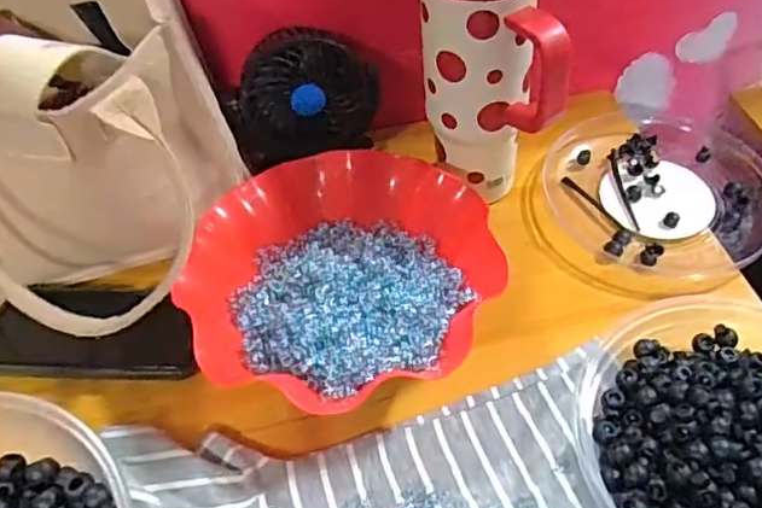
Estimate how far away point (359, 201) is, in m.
0.483
